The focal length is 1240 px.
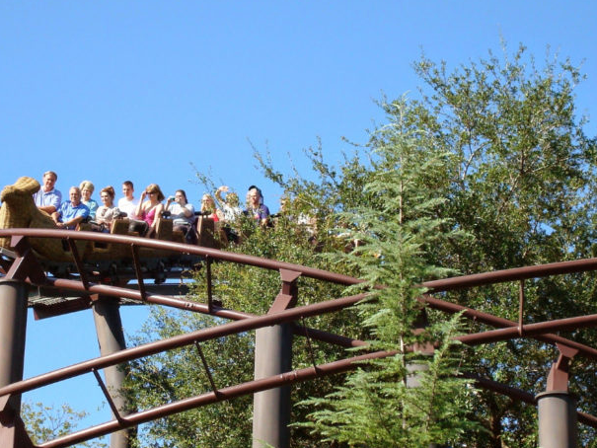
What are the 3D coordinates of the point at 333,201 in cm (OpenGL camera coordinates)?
(51, 33, -1859)

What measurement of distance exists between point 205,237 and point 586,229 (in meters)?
6.21

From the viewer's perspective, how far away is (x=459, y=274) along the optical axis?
18.5 m

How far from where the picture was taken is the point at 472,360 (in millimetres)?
17314

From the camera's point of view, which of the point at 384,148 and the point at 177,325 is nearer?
the point at 384,148

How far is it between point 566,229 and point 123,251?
24.0ft

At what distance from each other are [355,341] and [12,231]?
160 inches

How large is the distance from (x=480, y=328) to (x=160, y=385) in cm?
482

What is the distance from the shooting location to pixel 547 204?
19001 millimetres

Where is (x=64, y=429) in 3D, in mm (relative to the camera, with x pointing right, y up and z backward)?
(-4390, -3864, -23025)

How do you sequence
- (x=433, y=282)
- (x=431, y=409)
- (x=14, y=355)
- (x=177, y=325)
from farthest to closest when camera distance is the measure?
(x=177, y=325) → (x=14, y=355) → (x=433, y=282) → (x=431, y=409)

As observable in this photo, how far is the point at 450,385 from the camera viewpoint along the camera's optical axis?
25.3 feet

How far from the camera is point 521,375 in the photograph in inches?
708

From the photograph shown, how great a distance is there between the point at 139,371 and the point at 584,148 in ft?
25.6

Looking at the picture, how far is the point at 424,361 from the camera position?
26.4 ft

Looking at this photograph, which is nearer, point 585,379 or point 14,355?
point 14,355

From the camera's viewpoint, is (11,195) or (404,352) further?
(11,195)

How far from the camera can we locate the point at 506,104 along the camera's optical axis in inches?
759

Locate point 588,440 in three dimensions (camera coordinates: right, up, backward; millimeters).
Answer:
(3862, -2889, -16670)

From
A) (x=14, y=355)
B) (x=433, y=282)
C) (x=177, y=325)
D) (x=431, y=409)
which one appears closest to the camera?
(x=431, y=409)

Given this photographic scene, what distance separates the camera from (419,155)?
366 inches

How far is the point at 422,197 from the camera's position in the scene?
28.4ft

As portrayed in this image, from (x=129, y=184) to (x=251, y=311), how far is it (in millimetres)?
2515
